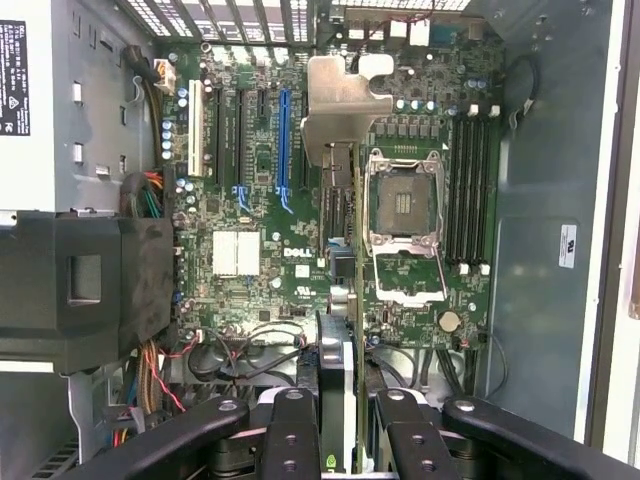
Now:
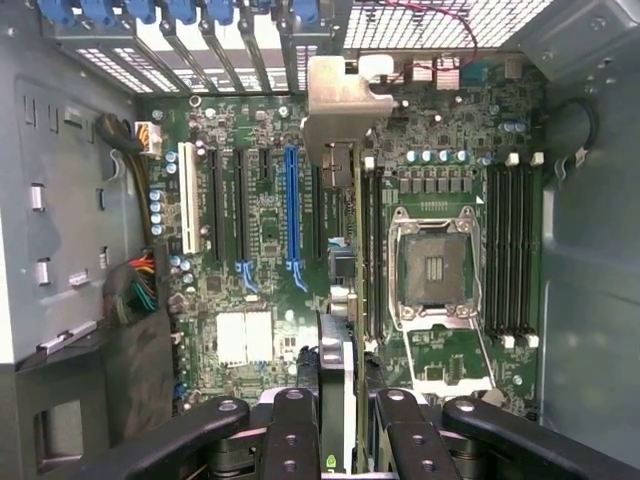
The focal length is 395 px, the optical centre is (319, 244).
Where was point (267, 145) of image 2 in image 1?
[265, 88]
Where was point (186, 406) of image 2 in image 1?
[182, 310]
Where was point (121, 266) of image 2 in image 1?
[136, 173]
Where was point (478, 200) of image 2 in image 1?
[444, 146]
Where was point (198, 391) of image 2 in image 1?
[193, 300]
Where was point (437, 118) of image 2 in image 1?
[410, 72]
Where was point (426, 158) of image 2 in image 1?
[400, 106]
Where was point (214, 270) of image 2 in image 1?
[213, 194]
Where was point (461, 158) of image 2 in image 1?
[430, 108]
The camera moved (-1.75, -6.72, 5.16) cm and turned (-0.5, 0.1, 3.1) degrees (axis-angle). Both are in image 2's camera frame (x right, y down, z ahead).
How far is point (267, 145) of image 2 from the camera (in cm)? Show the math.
Match in image 1: (265, 88)
Lens distortion: small
Without the rotation = (265, 88) rotated by (0.5, -0.1, -3.1) degrees = (256, 87)
Shift in y = 87 - 145 = -58 px
Pixels from centre = 87 - 244 = -157 px
Depth = (focal length * move down - pixels from centre * move ahead) / shift = (395 * (-6.72) - (-157) * 5.16) / (-58) = (-2654.4 - (-810.12)) / (-58) = -1844.28 / (-58) = 31.8 cm
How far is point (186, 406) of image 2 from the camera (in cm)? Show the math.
Match in image 1: (182, 310)
Lens distortion: small
Without the rotation = (182, 310) rotated by (0.5, -0.1, -3.1) degrees = (185, 314)
Shift in y = 314 - 406 = -92 px
Pixels from centre = 314 - 244 = 70 px
Depth = (focal length * move down - pixels from centre * move ahead) / shift = (395 * (-6.72) - 70 * 5.16) / (-92) = (-2654.4 - 361.2) / (-92) = -3015.6 / (-92) = 32.8 cm
